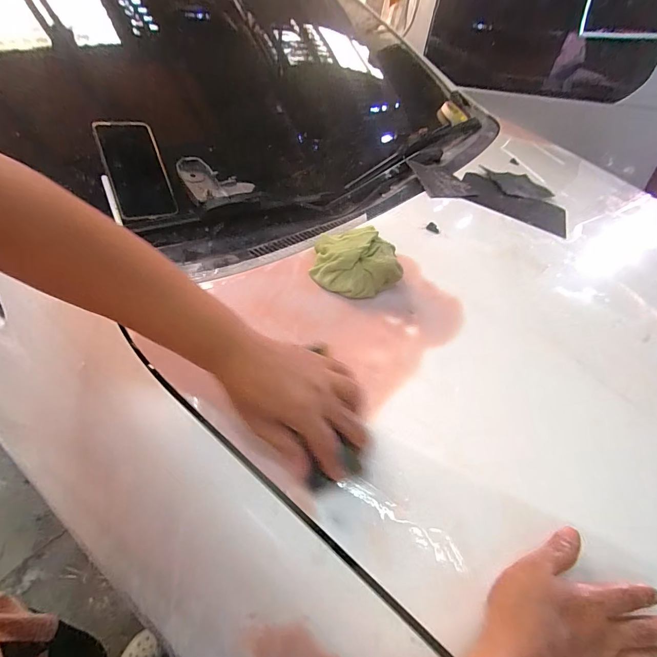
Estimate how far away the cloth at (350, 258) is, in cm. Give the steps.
Endpoints: (309, 270), (403, 270)
Real span ≈ 12.9 cm
Span in pixels = 403 − 309 = 94 px
Focal length ≈ 380 px
Distance from the camera = focal length × real span ÷ span in pixels = 380 × 12.9 ÷ 94 = 52.1 cm
